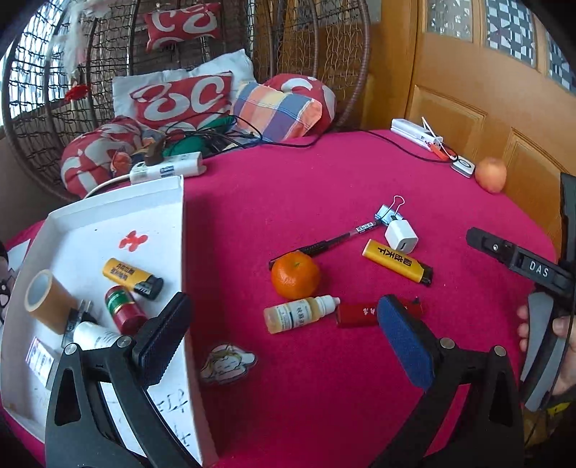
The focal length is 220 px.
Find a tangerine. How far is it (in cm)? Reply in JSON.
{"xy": [295, 275], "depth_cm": 17.1}
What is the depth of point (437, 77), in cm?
39.0
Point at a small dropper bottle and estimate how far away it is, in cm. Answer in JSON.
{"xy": [299, 314], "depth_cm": 15.6}
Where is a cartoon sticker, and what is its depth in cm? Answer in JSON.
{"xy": [229, 364], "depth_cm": 13.1}
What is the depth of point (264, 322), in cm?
16.9
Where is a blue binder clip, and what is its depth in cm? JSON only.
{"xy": [387, 213], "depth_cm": 25.3}
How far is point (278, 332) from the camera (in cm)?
16.3
